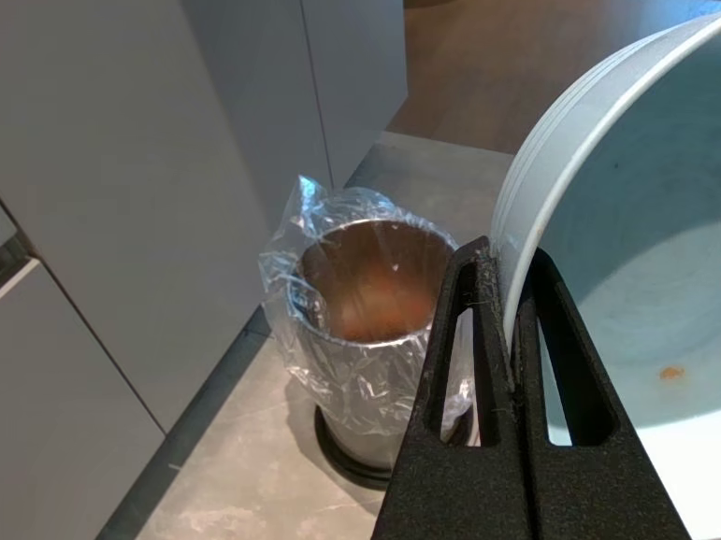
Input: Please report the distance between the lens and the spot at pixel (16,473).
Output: It's 57.5 centimeters away.
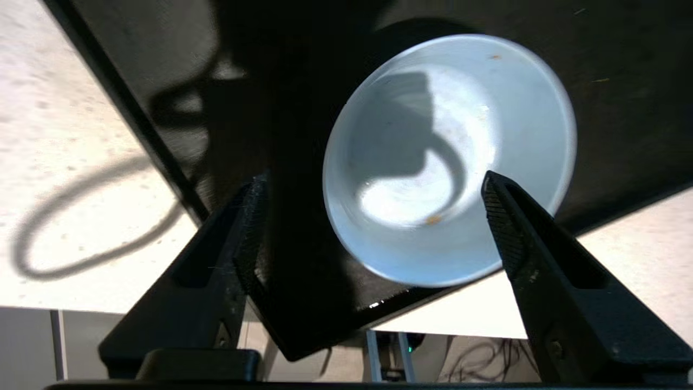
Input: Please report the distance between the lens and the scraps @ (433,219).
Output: It's 21.8 centimeters away.
